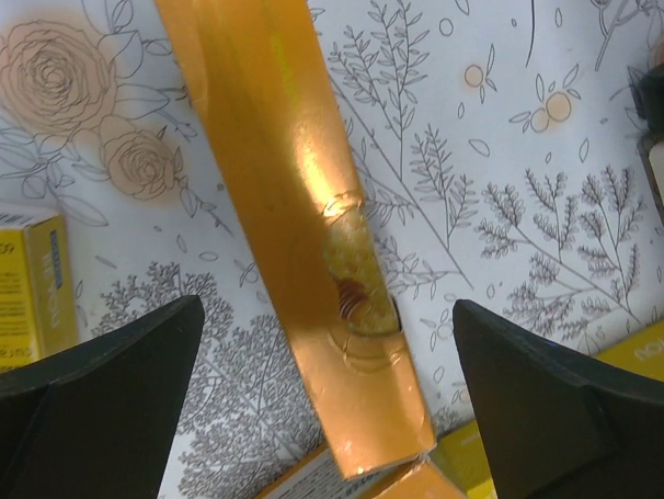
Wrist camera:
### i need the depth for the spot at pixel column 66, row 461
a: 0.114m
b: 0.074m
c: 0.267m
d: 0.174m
b

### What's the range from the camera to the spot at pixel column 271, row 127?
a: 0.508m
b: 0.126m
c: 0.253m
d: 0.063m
b

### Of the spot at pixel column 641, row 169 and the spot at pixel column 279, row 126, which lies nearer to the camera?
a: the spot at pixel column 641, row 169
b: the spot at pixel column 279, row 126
b

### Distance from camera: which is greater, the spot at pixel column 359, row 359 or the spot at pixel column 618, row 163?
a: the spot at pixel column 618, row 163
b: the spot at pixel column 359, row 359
a

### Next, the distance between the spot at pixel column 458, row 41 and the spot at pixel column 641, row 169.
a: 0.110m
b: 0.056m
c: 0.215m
a

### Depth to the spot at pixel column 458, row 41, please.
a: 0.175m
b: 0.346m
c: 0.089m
a

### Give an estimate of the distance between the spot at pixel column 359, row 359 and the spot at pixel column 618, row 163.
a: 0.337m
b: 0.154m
b

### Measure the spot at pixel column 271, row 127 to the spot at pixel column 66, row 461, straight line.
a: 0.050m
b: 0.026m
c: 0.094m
c

